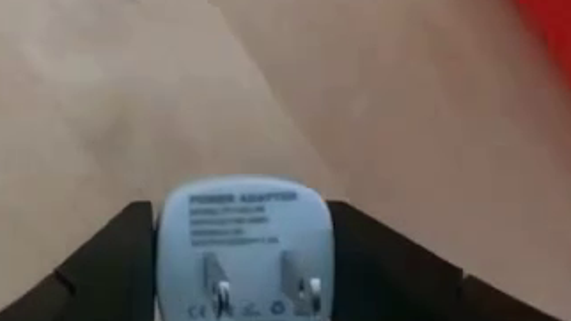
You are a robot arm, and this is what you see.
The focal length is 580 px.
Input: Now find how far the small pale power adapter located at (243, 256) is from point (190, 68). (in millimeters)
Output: 66 millimeters.
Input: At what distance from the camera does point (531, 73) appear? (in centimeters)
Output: 16.0 centimeters.
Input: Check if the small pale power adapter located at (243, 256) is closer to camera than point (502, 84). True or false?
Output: True.
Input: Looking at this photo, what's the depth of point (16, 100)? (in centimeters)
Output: 13.2 centimeters.
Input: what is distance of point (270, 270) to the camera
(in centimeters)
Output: 9.0 centimeters.
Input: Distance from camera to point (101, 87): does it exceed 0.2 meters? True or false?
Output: False.
